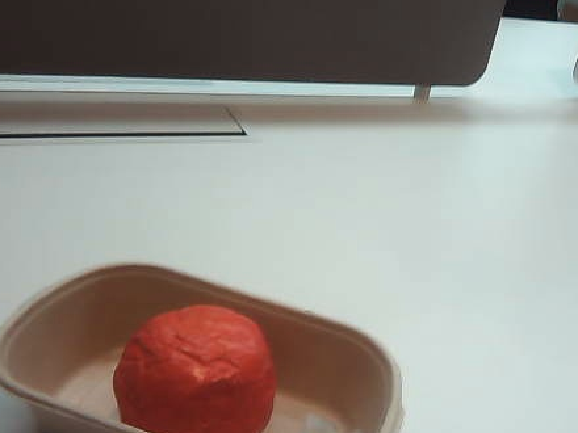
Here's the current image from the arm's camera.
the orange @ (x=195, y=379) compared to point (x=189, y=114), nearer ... orange @ (x=195, y=379)
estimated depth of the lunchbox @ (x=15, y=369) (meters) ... 0.286
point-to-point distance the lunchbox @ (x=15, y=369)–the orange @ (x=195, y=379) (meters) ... 0.092
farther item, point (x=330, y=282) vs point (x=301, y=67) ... point (x=301, y=67)
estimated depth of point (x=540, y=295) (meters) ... 0.447
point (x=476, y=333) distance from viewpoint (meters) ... 0.398
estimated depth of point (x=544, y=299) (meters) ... 0.443
